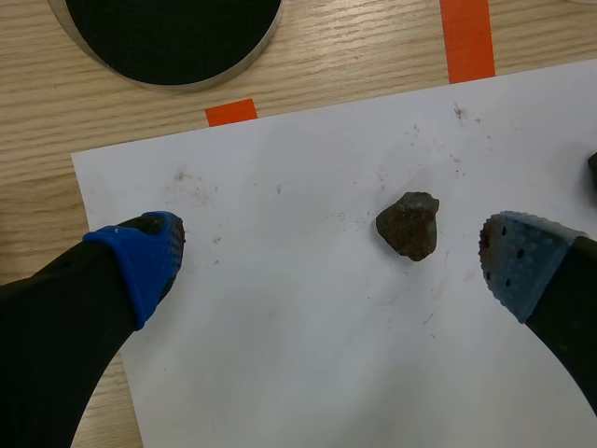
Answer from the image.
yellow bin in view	no
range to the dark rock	14 centimeters
